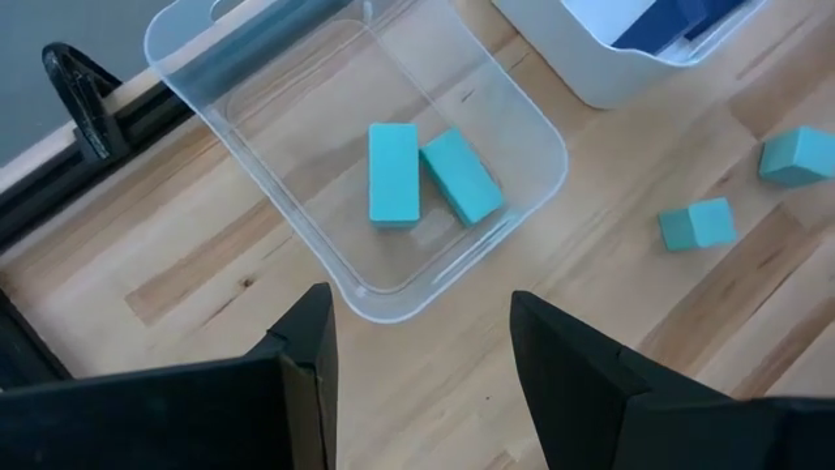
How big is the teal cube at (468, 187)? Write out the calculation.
Physical size ~ 6.1 cm
Opposite edges: (436, 137), (487, 215)
Apparent size = sqrt((487 - 436)**2 + (215 - 137)**2) = 93 px
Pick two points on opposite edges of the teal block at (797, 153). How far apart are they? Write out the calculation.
Physical size ~ 4.1 cm
Opposite edges: (797, 129), (797, 186)
Apparent size = 186 - 129 = 57 px
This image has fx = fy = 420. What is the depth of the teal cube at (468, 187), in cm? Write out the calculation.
Distance = focal length * physical size / apparent size = 420 * 6.1 / 93 = 27.5 cm
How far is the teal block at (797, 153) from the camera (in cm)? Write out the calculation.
Distance = focal length * physical size / apparent size = 420 * 4.1 / 57 = 30.2 cm
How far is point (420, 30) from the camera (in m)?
0.31
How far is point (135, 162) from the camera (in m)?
0.28
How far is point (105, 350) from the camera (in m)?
0.26
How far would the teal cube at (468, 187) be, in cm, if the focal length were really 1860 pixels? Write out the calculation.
Distance = focal length * physical size / apparent size = 1860 * 6.1 / 93 = 122.0 cm
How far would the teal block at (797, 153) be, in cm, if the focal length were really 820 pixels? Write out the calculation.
Distance = focal length * physical size / apparent size = 820 * 4.1 / 57 = 59.0 cm
